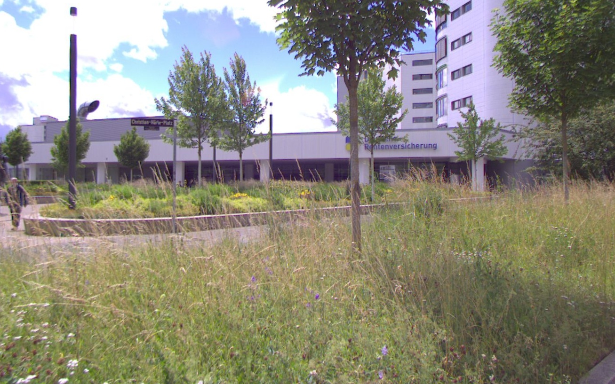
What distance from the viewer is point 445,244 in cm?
652

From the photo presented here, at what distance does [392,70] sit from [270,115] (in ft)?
81.5

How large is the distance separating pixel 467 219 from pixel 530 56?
6172mm

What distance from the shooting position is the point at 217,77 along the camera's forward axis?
2016cm

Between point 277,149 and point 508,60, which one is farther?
point 277,149

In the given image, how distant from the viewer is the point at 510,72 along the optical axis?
12.6 meters

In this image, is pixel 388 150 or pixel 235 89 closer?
pixel 235 89

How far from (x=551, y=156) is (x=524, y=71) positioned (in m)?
9.43

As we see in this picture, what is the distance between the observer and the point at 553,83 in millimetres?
11371

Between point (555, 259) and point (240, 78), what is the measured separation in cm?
1856

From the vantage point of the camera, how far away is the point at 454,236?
7522mm

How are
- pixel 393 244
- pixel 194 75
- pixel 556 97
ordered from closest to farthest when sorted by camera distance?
pixel 393 244
pixel 556 97
pixel 194 75

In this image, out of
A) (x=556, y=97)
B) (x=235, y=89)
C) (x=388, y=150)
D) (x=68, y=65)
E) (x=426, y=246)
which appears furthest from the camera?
(x=388, y=150)

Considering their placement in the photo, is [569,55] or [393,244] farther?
[569,55]

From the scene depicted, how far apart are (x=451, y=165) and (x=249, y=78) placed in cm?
2610

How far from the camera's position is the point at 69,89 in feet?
41.6

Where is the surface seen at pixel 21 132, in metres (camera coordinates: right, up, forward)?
(-22.48, 4.50, 34.91)

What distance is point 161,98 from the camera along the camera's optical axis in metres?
19.6

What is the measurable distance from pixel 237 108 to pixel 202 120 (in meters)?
2.51

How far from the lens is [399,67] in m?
5.80

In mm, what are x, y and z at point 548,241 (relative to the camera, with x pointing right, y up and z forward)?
(3443, -686, 7069)

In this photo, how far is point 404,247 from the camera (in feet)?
23.3

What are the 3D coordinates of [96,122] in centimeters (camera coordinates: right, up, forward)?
(-2821, 889, 6014)
